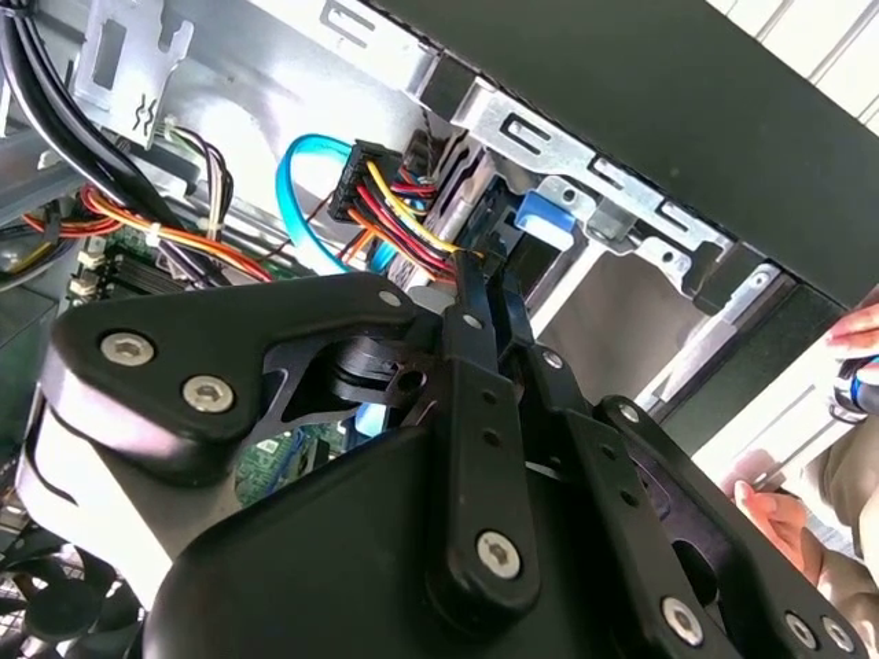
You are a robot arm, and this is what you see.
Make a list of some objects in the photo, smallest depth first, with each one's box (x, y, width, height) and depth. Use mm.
1. silver metal bracket: [247, 0, 191, 95]; 117 mm
2. silver metal bracket: [452, 78, 280, 175]; 129 mm
3. blue plastic latch: [514, 191, 63, 60]; 148 mm
4. blue flat cable: [276, 135, 77, 141]; 154 mm
5. black cable bundle: [0, 0, 210, 269]; 160 mm
6. orange wire bundle: [81, 185, 192, 96]; 219 mm
7. silver metal bracket: [73, 0, 121, 148]; 222 mm
8. blue flat cable: [369, 243, 28, 30]; 243 mm
9. orange wire bundle: [22, 214, 100, 25]; 271 mm
10. black cable bundle: [0, 239, 77, 55]; 304 mm
11. black cooling fan: [0, 527, 140, 132]; 326 mm
12. green circuit board: [235, 424, 108, 81]; 395 mm

